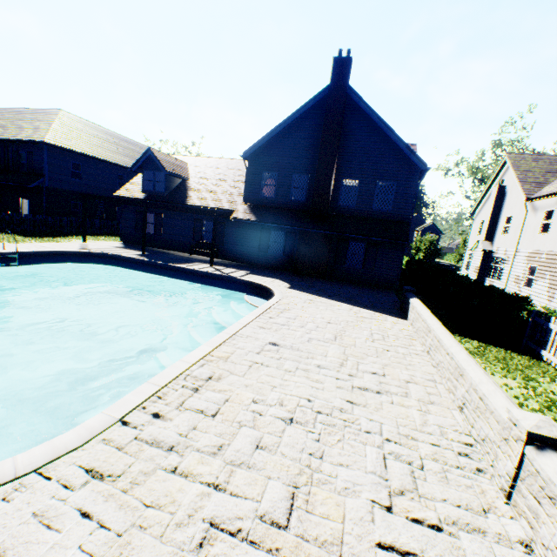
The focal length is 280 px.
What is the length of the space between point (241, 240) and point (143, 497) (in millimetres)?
16824

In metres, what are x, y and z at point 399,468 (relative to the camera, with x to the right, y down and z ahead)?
(1.52, 2.38, 3.48)

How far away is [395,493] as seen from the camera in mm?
3123

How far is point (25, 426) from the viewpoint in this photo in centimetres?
644

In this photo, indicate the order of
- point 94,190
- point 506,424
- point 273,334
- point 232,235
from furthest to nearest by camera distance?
1. point 94,190
2. point 232,235
3. point 273,334
4. point 506,424

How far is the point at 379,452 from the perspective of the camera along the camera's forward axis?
3.71m

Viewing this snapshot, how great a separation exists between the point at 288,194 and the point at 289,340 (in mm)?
12543

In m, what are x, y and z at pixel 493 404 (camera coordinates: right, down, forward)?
(2.93, 1.72, 3.81)

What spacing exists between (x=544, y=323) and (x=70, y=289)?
2067 centimetres

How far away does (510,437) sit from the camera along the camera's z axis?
10.8ft

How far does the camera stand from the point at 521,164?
22.0 metres

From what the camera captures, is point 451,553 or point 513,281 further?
point 513,281

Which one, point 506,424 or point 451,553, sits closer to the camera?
point 451,553

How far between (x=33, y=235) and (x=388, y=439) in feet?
79.2

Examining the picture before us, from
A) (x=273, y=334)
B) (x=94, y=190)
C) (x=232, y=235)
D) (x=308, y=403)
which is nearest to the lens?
(x=308, y=403)

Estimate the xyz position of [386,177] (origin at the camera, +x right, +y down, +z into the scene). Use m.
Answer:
(6.14, -5.75, 15.79)

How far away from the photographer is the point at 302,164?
1702 centimetres

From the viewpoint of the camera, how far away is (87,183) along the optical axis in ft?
86.7

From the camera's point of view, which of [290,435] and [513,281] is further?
[513,281]

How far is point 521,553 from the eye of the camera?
2666 millimetres

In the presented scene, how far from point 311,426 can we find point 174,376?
2388 millimetres

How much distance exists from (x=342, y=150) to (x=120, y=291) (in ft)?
49.9

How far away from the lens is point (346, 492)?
10.0 ft
